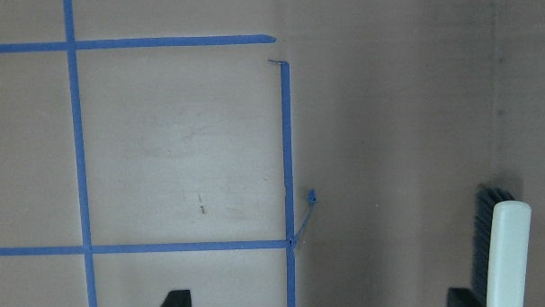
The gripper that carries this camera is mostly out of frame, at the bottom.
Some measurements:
The side of the gripper that the white brush handle at [510, 221] is on is the right.
Along the tool axis, the white brush handle at [510, 221] sits beyond the tool tip by 26.8 centimetres.
